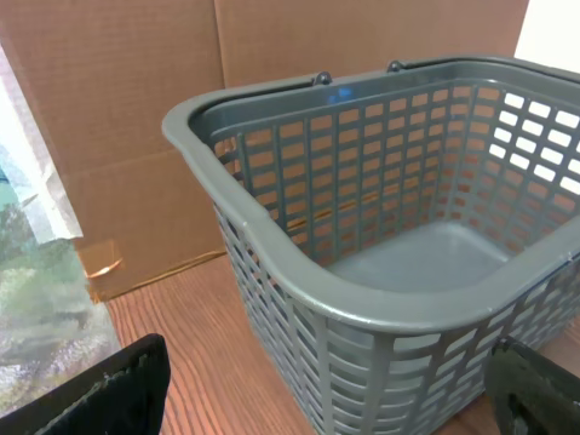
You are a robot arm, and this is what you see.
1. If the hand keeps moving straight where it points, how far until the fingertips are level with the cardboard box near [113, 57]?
I'd say 0.344m.
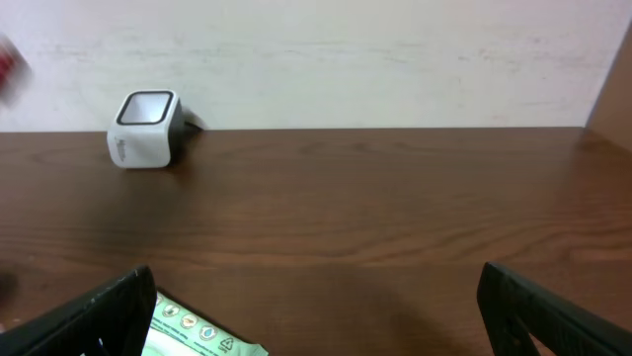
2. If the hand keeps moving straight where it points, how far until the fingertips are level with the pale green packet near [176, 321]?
I'd say 0.107m.
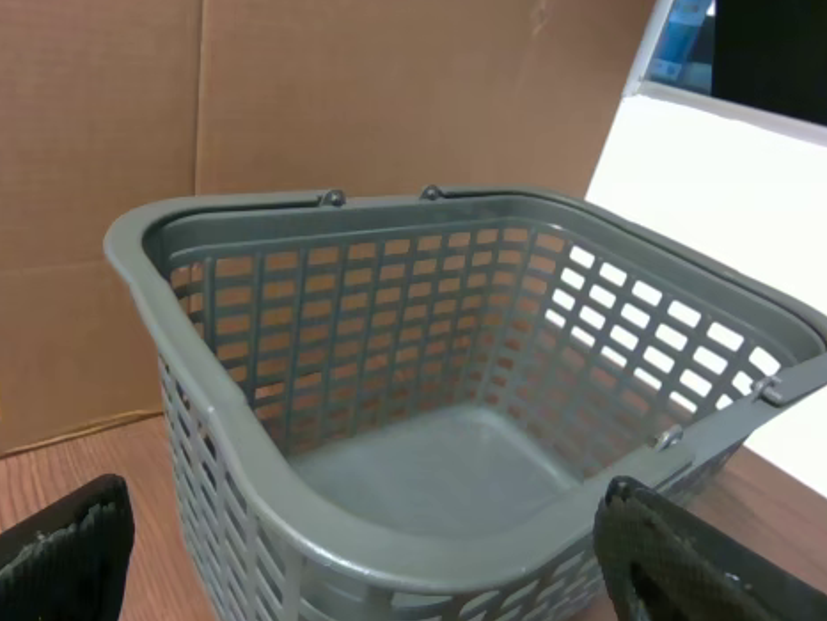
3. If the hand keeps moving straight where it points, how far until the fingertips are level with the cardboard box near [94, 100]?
I'd say 0.361m.
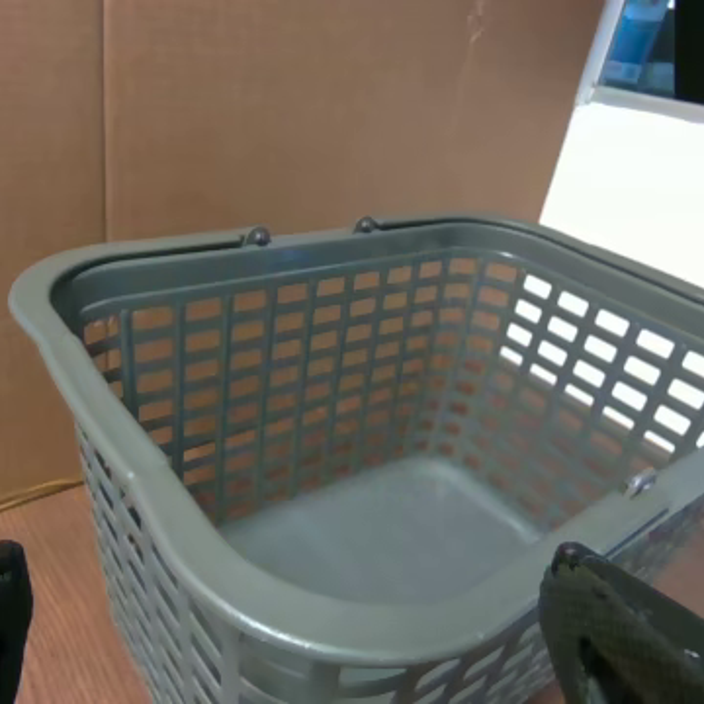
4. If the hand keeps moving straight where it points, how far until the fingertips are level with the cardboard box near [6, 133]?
I'd say 0.367m.
